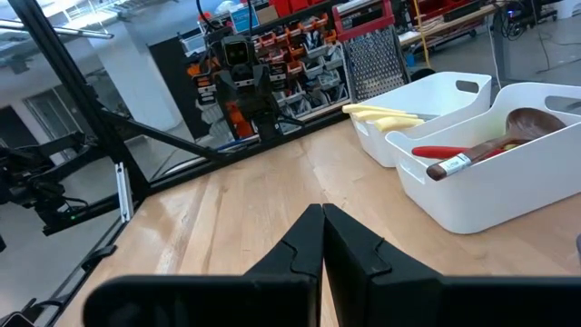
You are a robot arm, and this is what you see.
- estimated depth of the brown wooden spoon at (532, 123) (centimeters): 33
- spatial distance the brown wooden spoon at (532, 123) to the spot at (280, 20) (centimeters): 211
- d(the spot at (163, 203), the spot at (344, 81)) (centimeters): 194
- the spot at (280, 20) camera depth (centimeters): 214
- camera-nearest of the spot at (245, 85) and the spot at (540, 59): spot at (245, 85)
- the spot at (344, 81) observed depth (centimeters): 231
